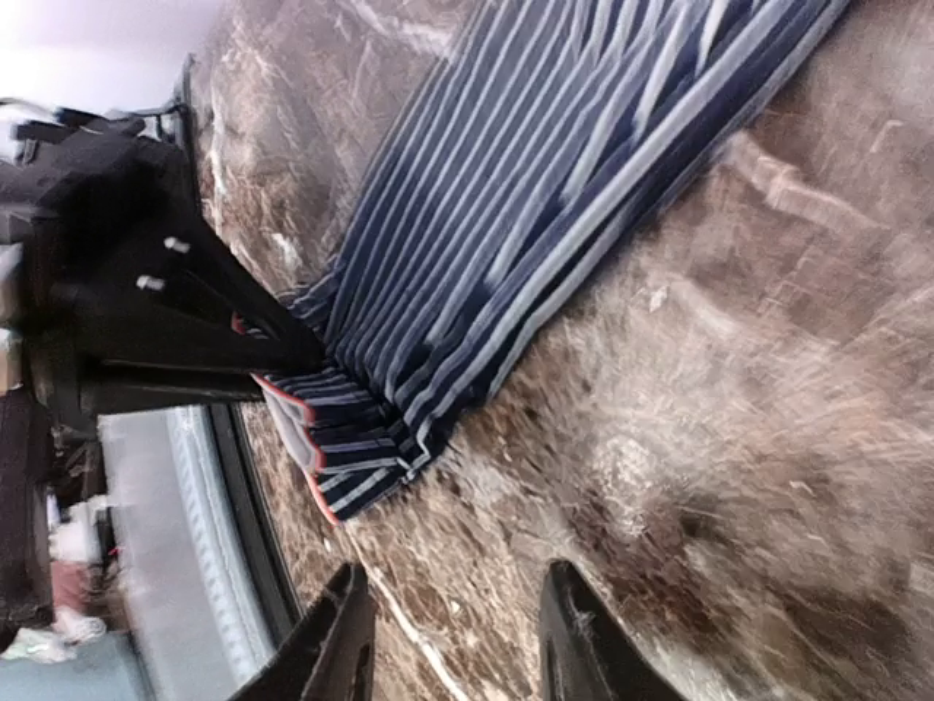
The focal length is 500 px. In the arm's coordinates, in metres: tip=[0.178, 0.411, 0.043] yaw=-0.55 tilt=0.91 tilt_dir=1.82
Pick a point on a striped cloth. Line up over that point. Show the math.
Striped cloth: at (569, 116)
Where the gripper would land: (548, 566)
Gap right in the picture: about 0.017 m
Gap up in the picture: about 0.115 m
Picture right, in the arm's axes = (cos(yaw), sin(yaw)) = (cos(-0.55), sin(-0.55)) = (0.853, -0.523)
Picture up, in the arm's axes = (-sin(yaw), cos(yaw)) = (0.523, 0.853)
Move = gap right * picture right + gap up * picture up = 0.017 * (0.853, -0.523) + 0.115 * (0.523, 0.853) = (0.075, 0.089) m
Target = tip + move = (0.178, 0.411) + (0.075, 0.089) = (0.253, 0.500) m
Distance to move = sqrt(0.075^2 + 0.089^2) = 0.116 m
Lined up to begin with (within 0.02 m)? 0.116 >= 0.02, so no
